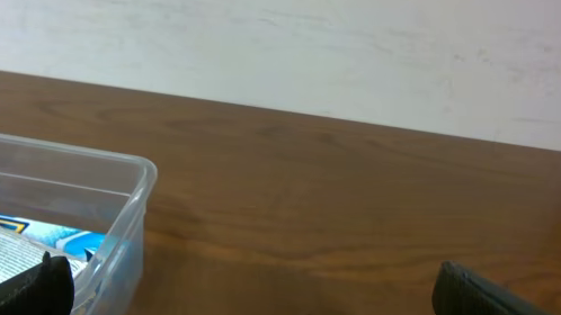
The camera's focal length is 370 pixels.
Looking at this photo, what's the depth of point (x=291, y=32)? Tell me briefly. Close to 545 mm.
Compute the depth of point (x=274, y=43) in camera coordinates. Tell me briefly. Maybe 554 mm.
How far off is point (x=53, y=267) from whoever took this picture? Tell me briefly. Depth: 83 mm.
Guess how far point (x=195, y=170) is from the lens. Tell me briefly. The depth is 435 mm.
